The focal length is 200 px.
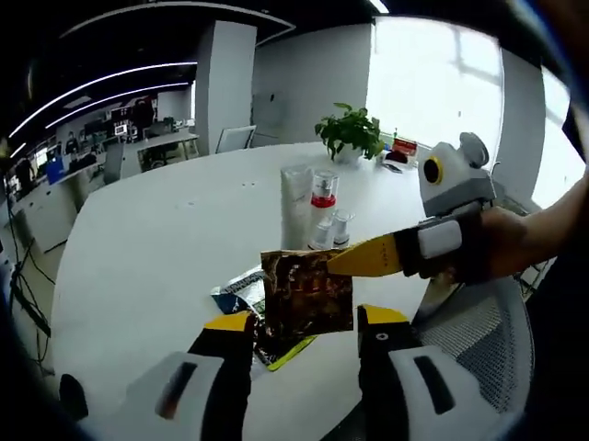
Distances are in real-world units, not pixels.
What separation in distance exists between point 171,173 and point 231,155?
37.5 centimetres

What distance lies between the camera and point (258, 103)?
328.9 cm

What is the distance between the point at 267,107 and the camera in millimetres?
3186

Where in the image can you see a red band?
[322,201]

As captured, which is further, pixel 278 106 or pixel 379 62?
pixel 278 106

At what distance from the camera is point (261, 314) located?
252 mm

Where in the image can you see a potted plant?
[354, 129]

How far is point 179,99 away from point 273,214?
620.1 cm

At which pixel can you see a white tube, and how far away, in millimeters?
(296, 207), 259 millimeters

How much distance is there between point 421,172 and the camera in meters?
0.17

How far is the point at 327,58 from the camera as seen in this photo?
2.14m

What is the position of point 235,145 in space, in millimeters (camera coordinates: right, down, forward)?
(-471, -551, 1313)

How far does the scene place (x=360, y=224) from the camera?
1.615ft

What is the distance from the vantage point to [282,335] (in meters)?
0.12

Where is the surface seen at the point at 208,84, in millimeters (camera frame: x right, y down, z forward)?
(-1267, -1896, 2021)

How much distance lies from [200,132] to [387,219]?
3.02 m

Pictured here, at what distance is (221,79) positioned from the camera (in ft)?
6.86

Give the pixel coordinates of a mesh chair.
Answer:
(469,340)

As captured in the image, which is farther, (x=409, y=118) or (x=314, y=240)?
(x=409, y=118)

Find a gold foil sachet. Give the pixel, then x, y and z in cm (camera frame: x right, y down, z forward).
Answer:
(308,292), at (0.7, 5.0, 12.7)

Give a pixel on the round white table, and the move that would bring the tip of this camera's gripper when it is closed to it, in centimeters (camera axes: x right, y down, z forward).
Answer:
(166, 230), offset (-32.6, -2.5, 27.7)

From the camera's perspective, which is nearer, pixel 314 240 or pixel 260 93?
pixel 314 240

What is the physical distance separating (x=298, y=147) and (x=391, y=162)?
2.278 ft
